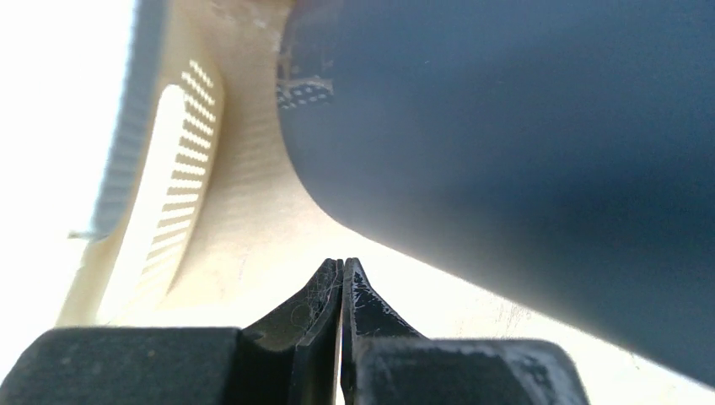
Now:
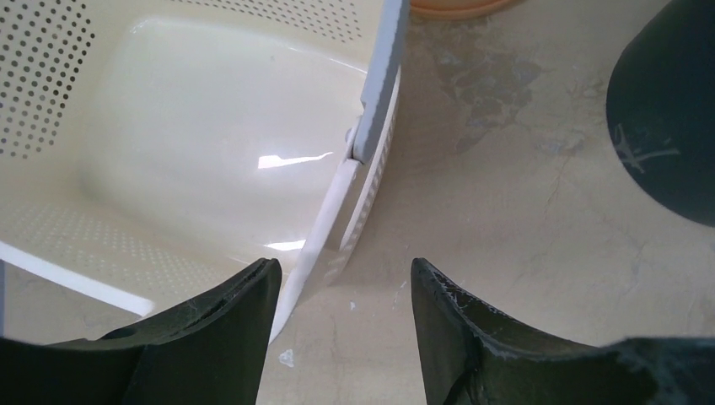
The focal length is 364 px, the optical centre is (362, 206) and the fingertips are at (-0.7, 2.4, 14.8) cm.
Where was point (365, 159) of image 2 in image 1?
[104, 229]
